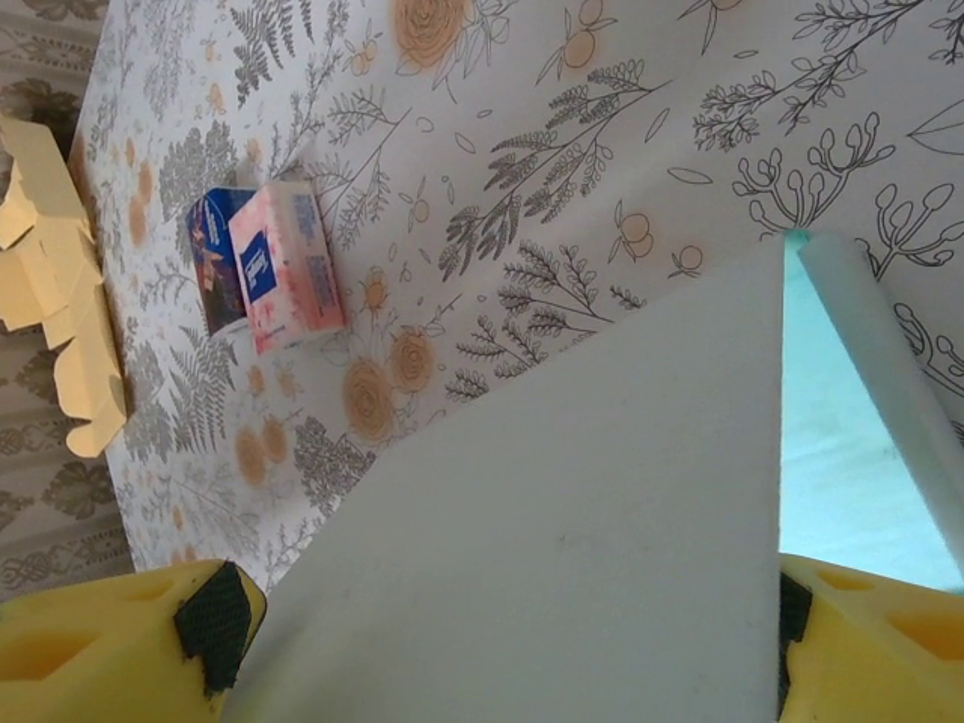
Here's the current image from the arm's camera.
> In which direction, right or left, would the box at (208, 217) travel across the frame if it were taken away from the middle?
Left.
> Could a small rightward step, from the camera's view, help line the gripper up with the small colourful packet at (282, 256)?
No.
